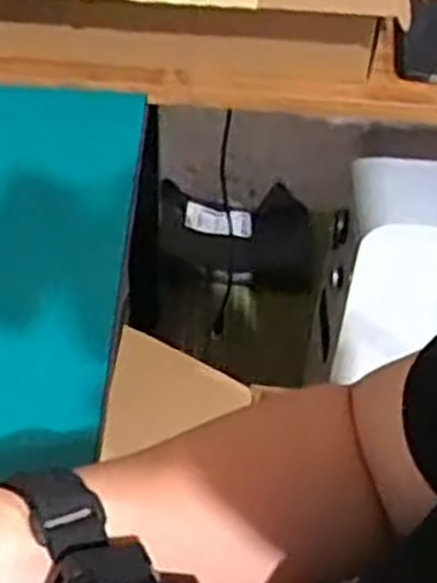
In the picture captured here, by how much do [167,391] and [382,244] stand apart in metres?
0.32

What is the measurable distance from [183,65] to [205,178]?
3.623 ft

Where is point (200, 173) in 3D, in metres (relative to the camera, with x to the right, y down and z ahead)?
(-0.038, -0.253, 1.900)

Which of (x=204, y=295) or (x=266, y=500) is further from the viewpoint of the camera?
(x=204, y=295)

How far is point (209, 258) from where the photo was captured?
5.310 feet

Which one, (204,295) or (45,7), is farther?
(204,295)

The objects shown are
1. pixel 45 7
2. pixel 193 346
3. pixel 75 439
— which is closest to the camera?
pixel 75 439

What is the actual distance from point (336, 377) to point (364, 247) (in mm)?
278

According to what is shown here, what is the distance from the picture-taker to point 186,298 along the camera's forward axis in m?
1.60

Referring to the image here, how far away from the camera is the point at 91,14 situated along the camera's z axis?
30.35 inches

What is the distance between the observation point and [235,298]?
1.62 m

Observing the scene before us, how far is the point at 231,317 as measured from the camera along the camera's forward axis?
1620mm

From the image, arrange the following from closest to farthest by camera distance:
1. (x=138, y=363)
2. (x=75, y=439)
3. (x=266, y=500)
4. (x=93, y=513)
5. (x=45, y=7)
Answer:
(x=93, y=513) → (x=266, y=500) → (x=75, y=439) → (x=45, y=7) → (x=138, y=363)

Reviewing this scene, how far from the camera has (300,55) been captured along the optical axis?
0.80 metres

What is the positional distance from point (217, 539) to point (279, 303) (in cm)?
127.7

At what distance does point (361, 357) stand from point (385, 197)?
8.28 inches

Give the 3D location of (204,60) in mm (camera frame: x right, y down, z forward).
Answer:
(-12, -209, 803)

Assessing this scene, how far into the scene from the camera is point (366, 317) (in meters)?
1.07

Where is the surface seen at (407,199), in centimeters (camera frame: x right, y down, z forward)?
(23.7, -11.3, 108.1)

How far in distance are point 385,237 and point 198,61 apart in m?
0.30

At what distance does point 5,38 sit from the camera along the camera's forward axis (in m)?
0.80

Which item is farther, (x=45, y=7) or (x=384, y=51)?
(x=384, y=51)

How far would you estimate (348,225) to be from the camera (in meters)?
1.12
